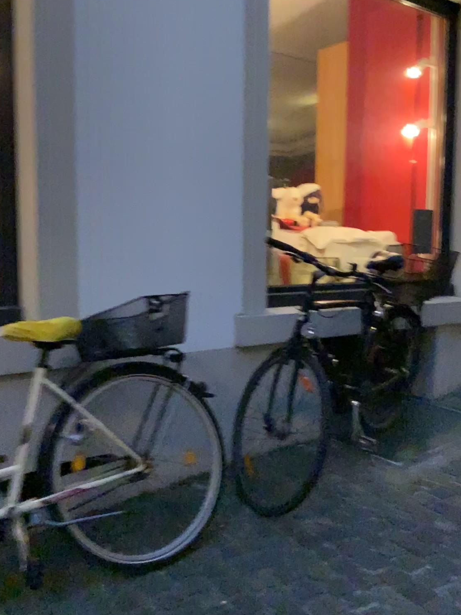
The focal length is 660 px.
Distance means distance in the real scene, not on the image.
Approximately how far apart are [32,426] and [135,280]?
72cm

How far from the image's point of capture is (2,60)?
7.84ft

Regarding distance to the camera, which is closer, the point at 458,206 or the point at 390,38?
the point at 458,206

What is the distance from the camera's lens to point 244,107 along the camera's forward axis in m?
2.99

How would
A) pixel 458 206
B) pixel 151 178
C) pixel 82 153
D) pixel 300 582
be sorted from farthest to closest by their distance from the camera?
pixel 458 206 → pixel 151 178 → pixel 82 153 → pixel 300 582

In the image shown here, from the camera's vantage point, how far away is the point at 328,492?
2874 millimetres

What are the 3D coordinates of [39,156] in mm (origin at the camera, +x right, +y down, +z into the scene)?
(-738, -582, 2524)

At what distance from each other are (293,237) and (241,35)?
60.6 inches

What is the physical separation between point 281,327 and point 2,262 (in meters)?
1.33

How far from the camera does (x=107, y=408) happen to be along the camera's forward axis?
2.78m

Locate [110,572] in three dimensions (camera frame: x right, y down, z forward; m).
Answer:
(-0.43, 0.95, 2.36)

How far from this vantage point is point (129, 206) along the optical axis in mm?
2730

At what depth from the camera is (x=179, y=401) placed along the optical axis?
2955 millimetres

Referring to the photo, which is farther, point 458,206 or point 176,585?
point 458,206

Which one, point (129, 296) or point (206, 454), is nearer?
point (129, 296)

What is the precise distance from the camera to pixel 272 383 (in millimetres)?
3154

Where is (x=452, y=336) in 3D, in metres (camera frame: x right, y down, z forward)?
(1.44, 0.19, 4.29)

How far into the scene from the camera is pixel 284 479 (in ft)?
9.86

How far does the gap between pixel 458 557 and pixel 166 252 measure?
5.37 feet

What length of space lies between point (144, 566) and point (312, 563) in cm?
60

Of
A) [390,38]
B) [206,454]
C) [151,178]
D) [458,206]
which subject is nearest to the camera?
[151,178]

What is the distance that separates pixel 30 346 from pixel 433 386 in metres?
2.81

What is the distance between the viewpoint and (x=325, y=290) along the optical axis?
3.29 m
